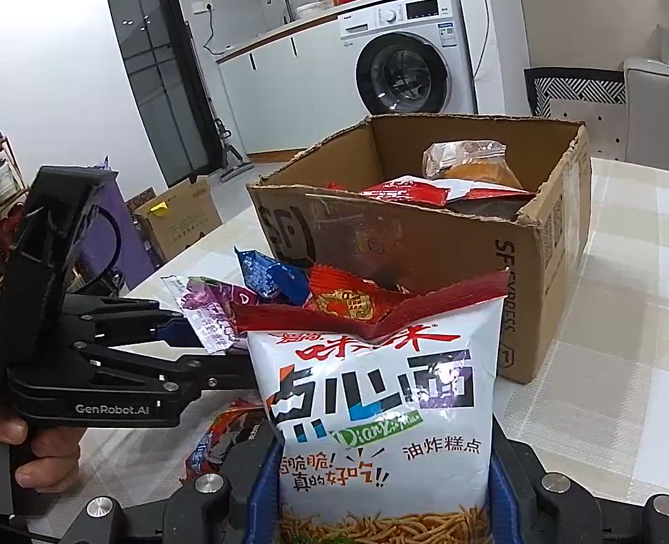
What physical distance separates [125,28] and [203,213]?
1.872 m

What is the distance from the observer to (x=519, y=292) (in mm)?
176

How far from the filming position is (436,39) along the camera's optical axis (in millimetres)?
1679

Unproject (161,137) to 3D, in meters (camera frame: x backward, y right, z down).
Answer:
(-2.705, -1.364, -1.062)

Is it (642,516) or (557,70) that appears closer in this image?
(642,516)

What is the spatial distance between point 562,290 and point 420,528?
194 mm

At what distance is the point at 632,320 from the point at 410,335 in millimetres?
230

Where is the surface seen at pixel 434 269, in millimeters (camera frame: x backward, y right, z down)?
(-206, 54, -2)

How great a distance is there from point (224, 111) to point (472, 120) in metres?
3.123

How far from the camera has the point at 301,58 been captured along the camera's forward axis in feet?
7.534

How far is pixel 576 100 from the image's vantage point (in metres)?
1.987

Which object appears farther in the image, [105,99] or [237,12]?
[237,12]

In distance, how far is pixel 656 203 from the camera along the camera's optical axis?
1.132 ft

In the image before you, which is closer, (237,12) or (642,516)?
(642,516)

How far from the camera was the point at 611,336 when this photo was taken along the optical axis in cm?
21.8

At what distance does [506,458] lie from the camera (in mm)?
82

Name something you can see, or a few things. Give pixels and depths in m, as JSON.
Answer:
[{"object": "white noodle-snack bag", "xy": [382, 414], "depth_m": 0.091}, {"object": "box", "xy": [427, 243], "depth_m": 0.199}, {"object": "washing machine", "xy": [414, 65], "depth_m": 1.865}, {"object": "orange packet", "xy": [471, 167], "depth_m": 0.222}]

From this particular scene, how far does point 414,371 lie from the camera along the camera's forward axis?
0.096 metres
